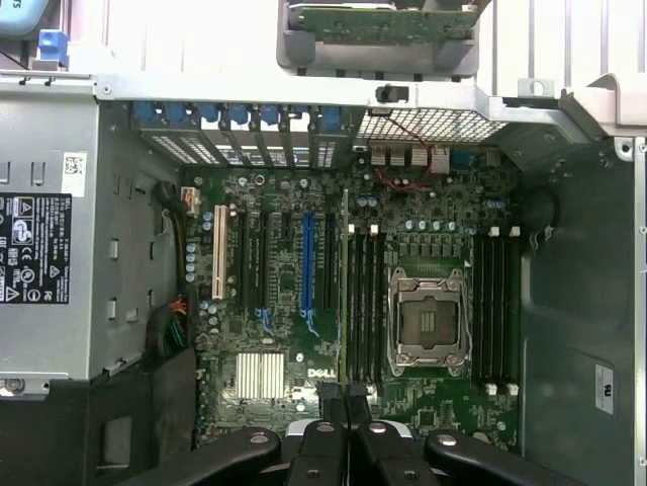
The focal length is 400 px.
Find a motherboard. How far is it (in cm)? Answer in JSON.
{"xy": [369, 272], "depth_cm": 37.9}
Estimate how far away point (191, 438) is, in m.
0.361
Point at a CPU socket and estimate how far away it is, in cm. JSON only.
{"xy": [428, 334], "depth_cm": 37.8}
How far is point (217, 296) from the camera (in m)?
0.362
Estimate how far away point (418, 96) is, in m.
0.235
